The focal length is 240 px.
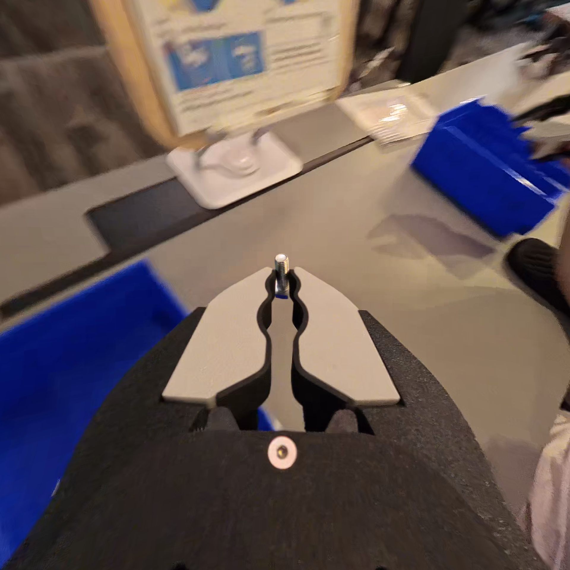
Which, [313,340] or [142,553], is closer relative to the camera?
[142,553]

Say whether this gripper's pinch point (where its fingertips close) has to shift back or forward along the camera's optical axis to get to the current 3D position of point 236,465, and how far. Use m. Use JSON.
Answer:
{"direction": "back", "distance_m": 0.097}

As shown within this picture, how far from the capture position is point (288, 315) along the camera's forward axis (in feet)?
1.17

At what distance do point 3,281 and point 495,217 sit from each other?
0.84m

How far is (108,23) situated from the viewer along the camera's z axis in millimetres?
206

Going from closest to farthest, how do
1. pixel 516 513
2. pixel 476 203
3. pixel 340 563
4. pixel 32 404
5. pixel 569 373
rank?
pixel 340 563
pixel 32 404
pixel 516 513
pixel 569 373
pixel 476 203

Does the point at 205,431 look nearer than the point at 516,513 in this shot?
Yes

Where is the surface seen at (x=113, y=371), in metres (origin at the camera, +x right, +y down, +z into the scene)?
(-0.205, 0.103, 0.286)

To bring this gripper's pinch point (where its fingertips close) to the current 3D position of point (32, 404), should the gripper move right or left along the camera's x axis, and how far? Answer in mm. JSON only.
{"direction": "left", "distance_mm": 273}

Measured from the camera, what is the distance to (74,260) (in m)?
0.34

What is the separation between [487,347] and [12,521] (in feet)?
1.93

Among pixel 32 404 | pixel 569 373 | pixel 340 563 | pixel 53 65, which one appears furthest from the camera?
pixel 53 65

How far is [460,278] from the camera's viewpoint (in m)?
0.44

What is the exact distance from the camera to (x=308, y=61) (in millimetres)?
340

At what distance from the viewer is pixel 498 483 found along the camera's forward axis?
11.76 inches

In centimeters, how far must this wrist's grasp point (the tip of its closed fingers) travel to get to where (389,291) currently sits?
31.4

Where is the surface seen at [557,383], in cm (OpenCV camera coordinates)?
(42.6, 15.4, 37.4)

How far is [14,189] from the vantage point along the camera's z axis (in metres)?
1.20

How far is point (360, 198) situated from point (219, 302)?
0.47m

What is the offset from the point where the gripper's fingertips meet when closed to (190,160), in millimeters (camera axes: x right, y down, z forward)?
(-179, -231, 314)

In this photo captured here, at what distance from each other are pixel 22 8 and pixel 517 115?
3581mm

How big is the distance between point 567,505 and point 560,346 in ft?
0.77

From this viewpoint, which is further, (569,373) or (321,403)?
(569,373)

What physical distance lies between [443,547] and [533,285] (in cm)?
60.9

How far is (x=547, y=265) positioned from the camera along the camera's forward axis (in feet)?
1.53

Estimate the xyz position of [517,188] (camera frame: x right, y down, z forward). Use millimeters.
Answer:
(430, -178, 443)

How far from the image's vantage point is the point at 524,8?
3773 millimetres
